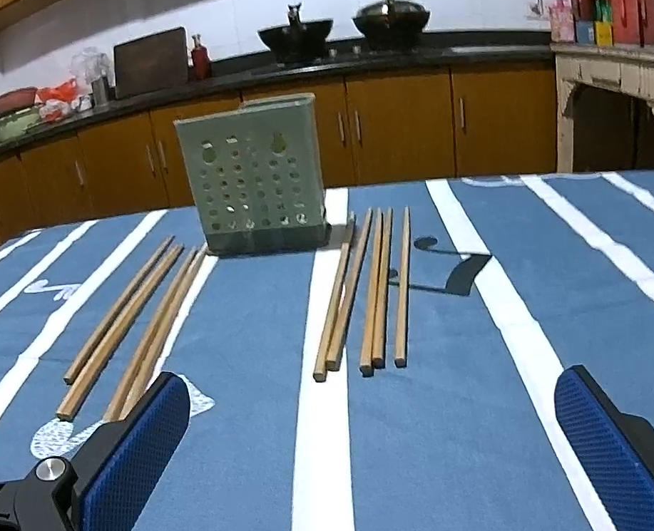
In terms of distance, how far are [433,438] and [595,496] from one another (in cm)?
8.9

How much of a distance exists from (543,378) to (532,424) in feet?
0.12

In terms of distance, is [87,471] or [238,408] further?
[238,408]

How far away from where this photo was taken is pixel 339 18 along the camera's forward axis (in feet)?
6.05

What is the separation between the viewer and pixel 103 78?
6.421 ft

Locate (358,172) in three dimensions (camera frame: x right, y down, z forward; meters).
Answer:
(0.115, -0.347, 1.623)

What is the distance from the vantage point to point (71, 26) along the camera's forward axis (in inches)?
74.51

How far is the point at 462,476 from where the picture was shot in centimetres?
18.7

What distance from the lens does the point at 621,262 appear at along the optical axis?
12.80 inches

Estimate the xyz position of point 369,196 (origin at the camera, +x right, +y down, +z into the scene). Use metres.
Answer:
(0.053, -0.088, 0.555)

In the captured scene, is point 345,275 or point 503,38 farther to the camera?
point 503,38

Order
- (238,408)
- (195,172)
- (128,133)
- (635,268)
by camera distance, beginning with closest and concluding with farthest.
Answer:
(238,408), (635,268), (195,172), (128,133)

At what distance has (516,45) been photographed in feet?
6.01

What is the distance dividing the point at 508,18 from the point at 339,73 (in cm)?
102.5

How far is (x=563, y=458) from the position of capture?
0.18 meters

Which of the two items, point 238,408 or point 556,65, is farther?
point 556,65

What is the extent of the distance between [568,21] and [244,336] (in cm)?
215.6

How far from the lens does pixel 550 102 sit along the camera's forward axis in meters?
1.42

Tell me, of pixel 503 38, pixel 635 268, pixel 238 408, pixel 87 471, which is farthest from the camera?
pixel 503 38

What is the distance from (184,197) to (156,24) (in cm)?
101.2

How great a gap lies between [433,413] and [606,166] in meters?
1.76

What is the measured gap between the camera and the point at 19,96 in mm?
1819

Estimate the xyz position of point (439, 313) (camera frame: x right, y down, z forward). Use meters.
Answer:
(0.081, 0.035, 0.311)
